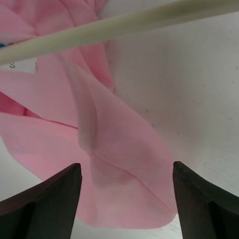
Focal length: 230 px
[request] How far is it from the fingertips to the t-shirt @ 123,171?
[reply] 10.6 centimeters
